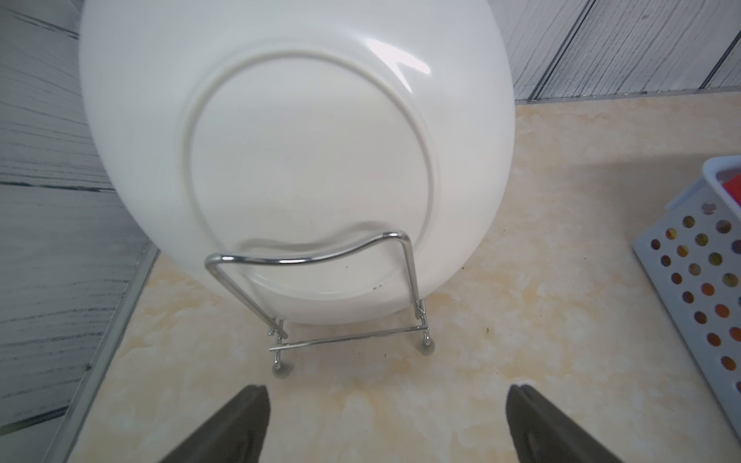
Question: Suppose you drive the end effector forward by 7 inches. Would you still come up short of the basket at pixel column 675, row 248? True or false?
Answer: False.

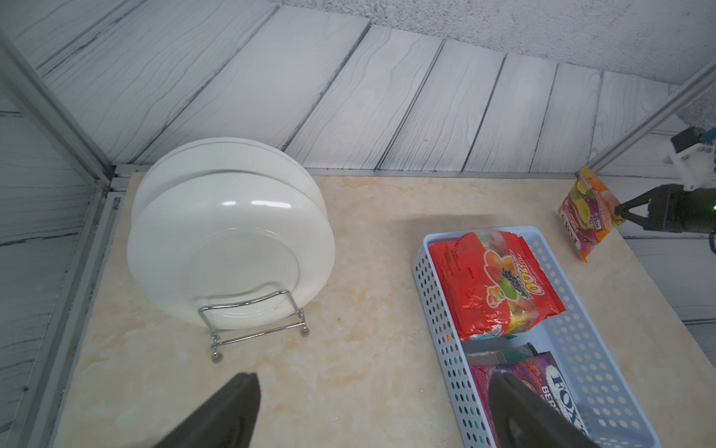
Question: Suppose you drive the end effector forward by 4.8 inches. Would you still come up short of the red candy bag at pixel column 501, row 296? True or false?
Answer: True.

